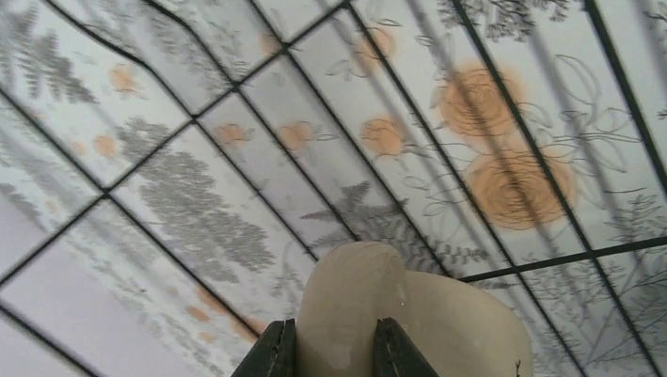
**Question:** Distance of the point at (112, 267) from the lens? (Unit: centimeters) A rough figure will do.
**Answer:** 34

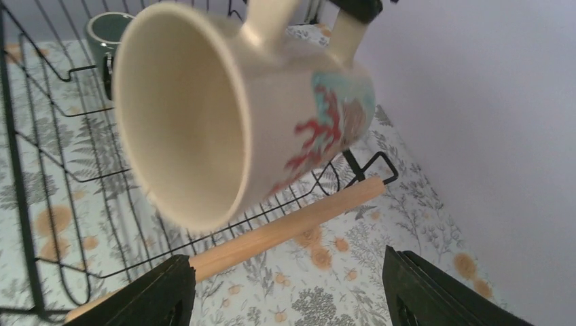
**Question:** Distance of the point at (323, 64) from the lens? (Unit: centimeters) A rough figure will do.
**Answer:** 13

